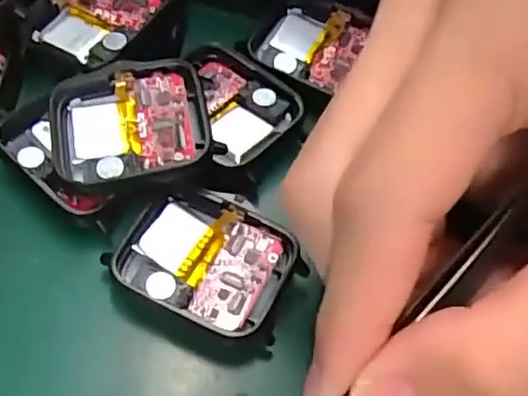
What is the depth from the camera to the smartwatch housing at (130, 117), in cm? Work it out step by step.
Edges: (49, 124), (210, 124)
Actual size parallel to the image plane ≈ 4.5 cm
Size in the image = 210 - 49 = 161 px
Focal length ≈ 630 px
Distance from the camera = focal length * actual size / size in the image = 630 * 4.5 / 161 = 17.6 cm
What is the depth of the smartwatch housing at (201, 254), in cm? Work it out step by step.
Edges: (136, 218), (280, 292)
Actual size parallel to the image plane ≈ 4.3 cm
Size in the image = sqrt((280 - 136)^2 + (292 - 218)^2) = 162 px
Distance from the camera = focal length * actual size / size in the image = 630 * 4.3 / 162 = 16.7 cm
